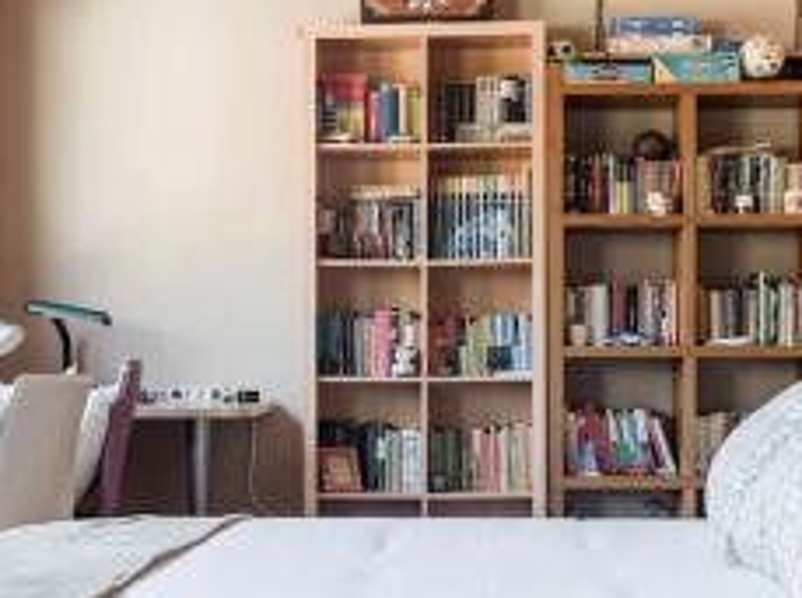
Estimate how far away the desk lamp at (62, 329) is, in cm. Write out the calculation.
Edges: (27, 313), (110, 313)
Real size ≈ 27.7 cm
Size in pixels = 110 - 27 = 83 px
Focal length ≈ 1180 px
Distance = focal length × real size / size in pixels = 1180 × 27.7 / 83 = 393.8 cm
